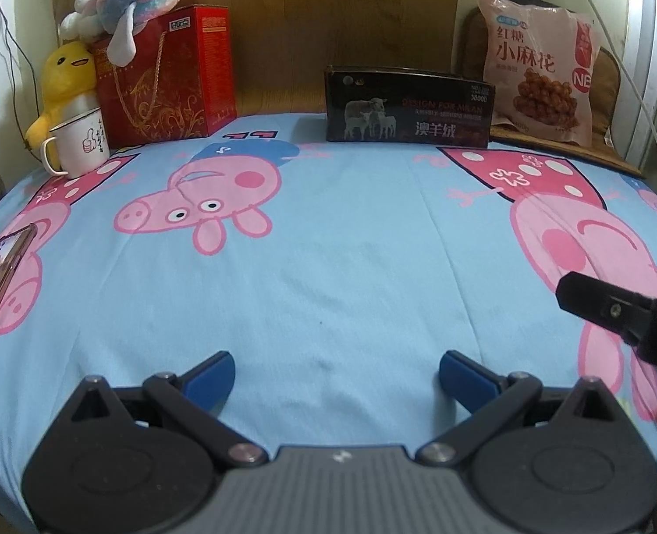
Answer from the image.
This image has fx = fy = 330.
Query: Given 20 inches, is the red gift box nearer the camera than that?
Result: Yes
Query: Please compute the straight-line distance between the pink snack bag seen at (539, 60) and the surface at (542, 116).
Result: 3.6 inches
Query: From where this photo was taken, how far away is the black box?
Result: 12.8 inches
